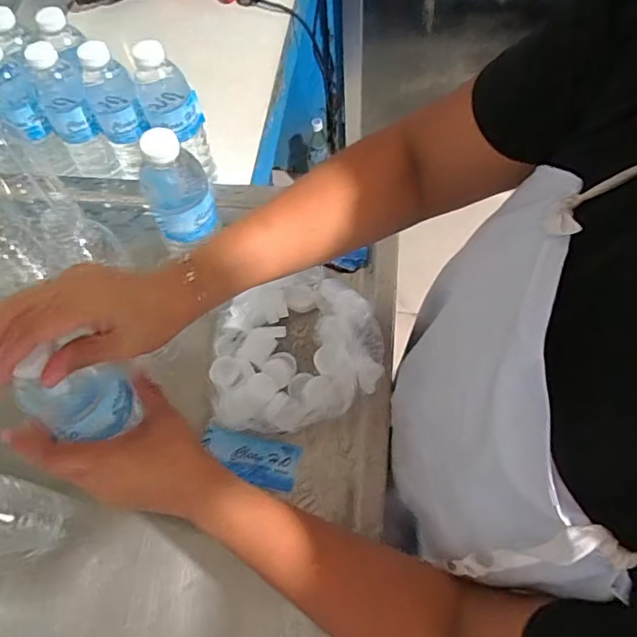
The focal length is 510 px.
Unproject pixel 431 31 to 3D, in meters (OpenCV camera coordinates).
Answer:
(0.495, -1.260, 2.224)

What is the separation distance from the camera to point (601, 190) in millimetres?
235

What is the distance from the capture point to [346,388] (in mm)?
495

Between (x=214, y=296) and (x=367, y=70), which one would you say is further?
(x=367, y=70)

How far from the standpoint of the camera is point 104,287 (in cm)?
32.5

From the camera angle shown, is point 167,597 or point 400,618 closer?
point 400,618

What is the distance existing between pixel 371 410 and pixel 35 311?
0.32 metres

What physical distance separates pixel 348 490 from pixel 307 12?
1065 millimetres

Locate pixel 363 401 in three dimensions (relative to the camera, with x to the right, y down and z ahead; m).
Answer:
(0.046, 0.084, 0.514)

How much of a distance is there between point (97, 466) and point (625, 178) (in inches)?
14.53

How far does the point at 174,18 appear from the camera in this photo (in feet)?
2.97

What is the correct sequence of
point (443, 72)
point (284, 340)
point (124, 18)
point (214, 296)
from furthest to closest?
point (443, 72), point (124, 18), point (284, 340), point (214, 296)

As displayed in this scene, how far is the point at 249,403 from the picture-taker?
1.650ft

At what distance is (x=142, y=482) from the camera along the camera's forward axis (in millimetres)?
377

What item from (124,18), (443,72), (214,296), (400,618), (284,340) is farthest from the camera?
(443,72)

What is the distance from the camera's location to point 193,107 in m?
0.59

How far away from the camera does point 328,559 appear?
349 millimetres

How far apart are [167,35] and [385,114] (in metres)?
1.35

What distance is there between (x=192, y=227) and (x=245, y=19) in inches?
24.16

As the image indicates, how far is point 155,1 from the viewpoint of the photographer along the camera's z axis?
0.91 m

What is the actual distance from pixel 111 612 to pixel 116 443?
17.9 cm

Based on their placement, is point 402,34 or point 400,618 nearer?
point 400,618

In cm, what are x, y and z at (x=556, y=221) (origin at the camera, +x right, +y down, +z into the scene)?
(11.0, -4.5, 23.5)
